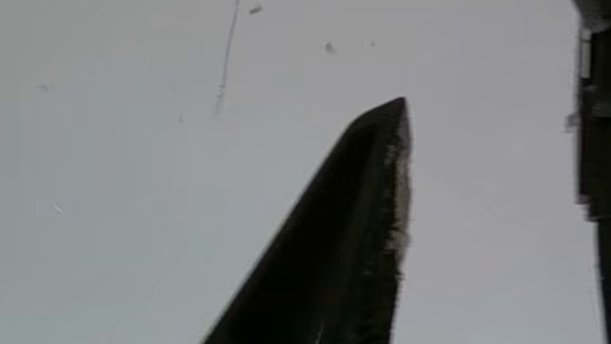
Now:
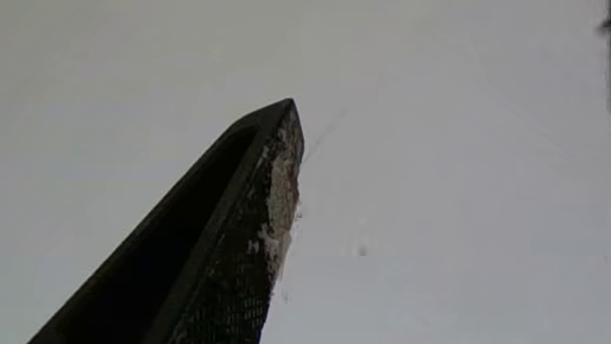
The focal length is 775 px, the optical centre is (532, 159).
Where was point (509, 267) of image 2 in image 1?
[491, 57]
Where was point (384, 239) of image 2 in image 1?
[352, 34]
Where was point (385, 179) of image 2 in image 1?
out of view
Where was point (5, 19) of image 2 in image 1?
out of view
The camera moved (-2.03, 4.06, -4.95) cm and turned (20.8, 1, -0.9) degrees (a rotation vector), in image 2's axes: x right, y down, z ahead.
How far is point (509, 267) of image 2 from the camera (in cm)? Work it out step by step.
In image 1: (491, 57)
Lens distortion: small
With the camera's turn undone = (491, 57) rotated by (-20.8, -1, 0.9) degrees = (476, 342)
Shift in y = 342 − 267 = 75 px
Pixels from centre = 342 − 159 = 183 px
Depth = (focal length × move down − pixels from centre × move ahead) ÷ shift = (775 × 4.06 − 183 × (-4.95)) ÷ 75 = (3146.5 − (-905.85)) ÷ 75 = 4052.35 ÷ 75 = 54.0 cm
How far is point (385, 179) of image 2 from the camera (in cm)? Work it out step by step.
In image 1: out of view, so can't triangulate
Estimated depth ≈ 53.9 cm
